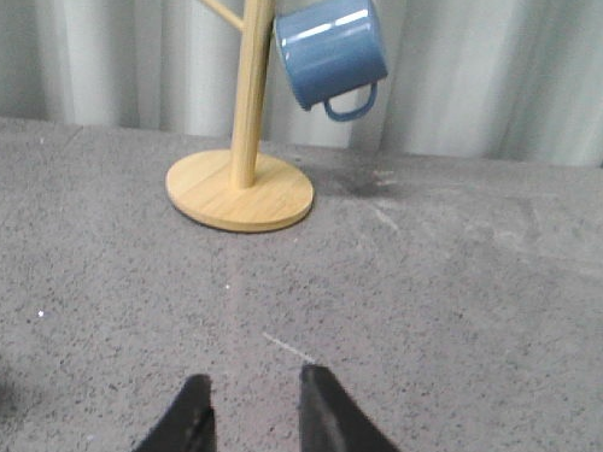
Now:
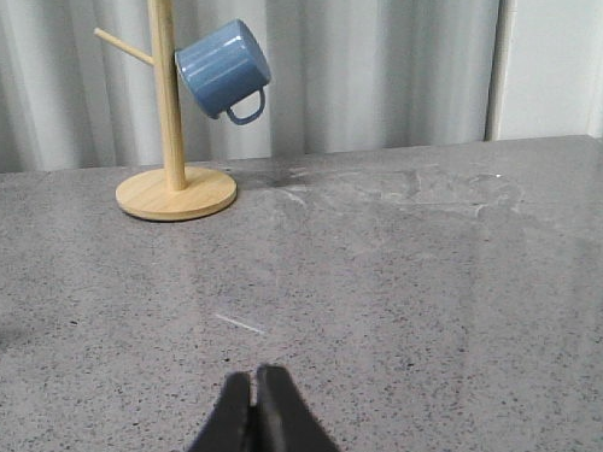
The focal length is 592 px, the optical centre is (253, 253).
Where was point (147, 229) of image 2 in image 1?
[204, 239]
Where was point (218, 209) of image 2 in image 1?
[292, 222]
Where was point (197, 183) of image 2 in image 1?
[266, 180]
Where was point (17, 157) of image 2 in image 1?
[43, 99]
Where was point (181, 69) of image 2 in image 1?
[280, 42]
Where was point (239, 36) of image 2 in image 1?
[364, 12]
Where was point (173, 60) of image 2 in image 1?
[269, 29]
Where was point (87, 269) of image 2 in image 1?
[130, 294]
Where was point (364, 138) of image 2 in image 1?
[462, 140]
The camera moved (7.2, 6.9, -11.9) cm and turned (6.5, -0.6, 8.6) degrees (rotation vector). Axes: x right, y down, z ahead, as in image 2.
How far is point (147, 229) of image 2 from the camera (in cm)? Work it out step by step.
Same point in image 1: (204, 239)
Lens distortion: small
Without the rotation = (204, 239) rotated by (-6.5, 0.6, -8.6) degrees = (214, 313)
Shift in y = 313 - 229 = 84 px
Pixels from centre = 313 - 253 = 60 px
Depth = (focal length * move down - pixels from centre * move ahead) / shift = (592 * 6.9 - 60 * (-11.9)) / 84 = (4084.8 - (-714)) / 84 = 4798.8 / 84 = 57.1 cm
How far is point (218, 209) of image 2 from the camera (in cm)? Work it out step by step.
Same point in image 1: (292, 222)
Lens distortion: small
Without the rotation = (292, 222) rotated by (-6.5, 0.6, -8.6) degrees = (298, 283)
Shift in x = 298 - 218 = 80 px
Pixels from centre = 298 - 253 = 45 px
Depth = (focal length * move right - pixels from centre * move ahead) / shift = (592 * 7.2 - 45 * (-11.9)) / 80 = (4262.4 - (-535.5)) / 80 = 4797.9 / 80 = 60.0 cm
